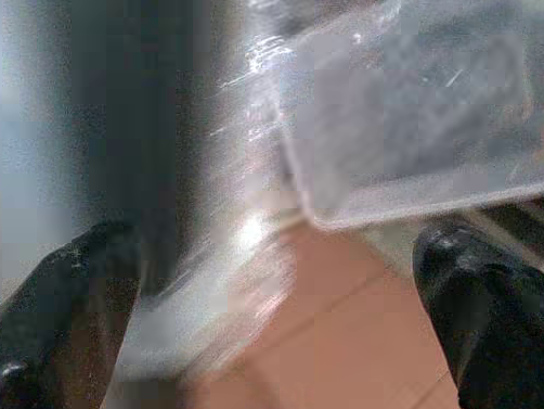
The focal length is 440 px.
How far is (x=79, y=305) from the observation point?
0.221 ft

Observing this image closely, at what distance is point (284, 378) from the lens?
89.8 cm

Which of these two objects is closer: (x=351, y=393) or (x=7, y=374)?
(x=7, y=374)

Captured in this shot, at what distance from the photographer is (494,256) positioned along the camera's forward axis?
0.081 meters

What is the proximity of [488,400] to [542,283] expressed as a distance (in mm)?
21

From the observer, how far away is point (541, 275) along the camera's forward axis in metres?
0.075

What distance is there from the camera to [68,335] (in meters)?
0.063

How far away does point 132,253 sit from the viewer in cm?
9.2

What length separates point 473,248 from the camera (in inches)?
3.37

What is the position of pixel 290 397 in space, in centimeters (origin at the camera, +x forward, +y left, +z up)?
(87.5, -3.8, -38.8)

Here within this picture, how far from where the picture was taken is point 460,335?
0.082 meters

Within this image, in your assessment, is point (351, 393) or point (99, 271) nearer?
point (99, 271)

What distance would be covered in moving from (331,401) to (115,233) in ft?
2.950

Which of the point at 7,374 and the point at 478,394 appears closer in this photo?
the point at 7,374

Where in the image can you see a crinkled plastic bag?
[246, 226]

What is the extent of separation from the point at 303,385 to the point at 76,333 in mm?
905

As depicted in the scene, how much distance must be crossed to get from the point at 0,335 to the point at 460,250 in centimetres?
8.0

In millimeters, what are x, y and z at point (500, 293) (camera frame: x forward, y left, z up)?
(72, -37, -14)
